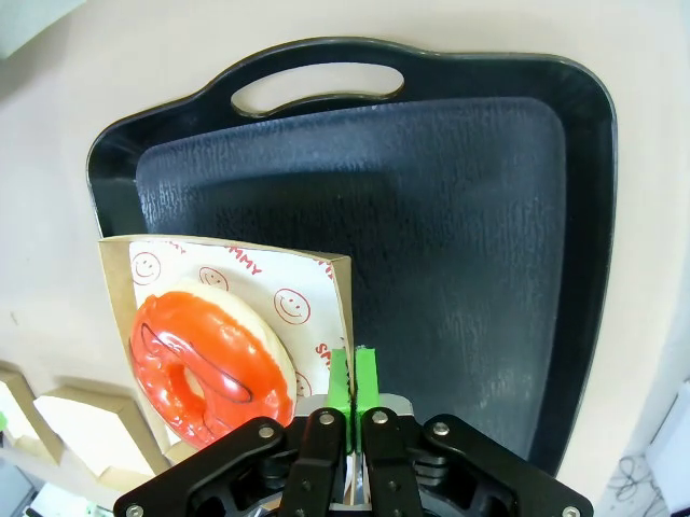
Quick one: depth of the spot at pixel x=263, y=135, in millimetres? From the viewpoint of this photo, the spot at pixel x=263, y=135 is 194 mm away.
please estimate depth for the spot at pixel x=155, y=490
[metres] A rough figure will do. The estimated depth of the spot at pixel x=155, y=490 from the camera is 0.07 m.
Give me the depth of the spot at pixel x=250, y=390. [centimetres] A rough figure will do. The depth of the spot at pixel x=250, y=390 is 14 cm.
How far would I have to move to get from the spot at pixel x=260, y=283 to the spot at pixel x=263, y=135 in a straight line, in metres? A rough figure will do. The spot at pixel x=260, y=283 and the spot at pixel x=263, y=135 sit about 0.09 m from each other.
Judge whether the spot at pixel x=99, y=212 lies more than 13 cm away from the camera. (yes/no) yes
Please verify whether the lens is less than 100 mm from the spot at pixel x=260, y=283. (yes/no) no
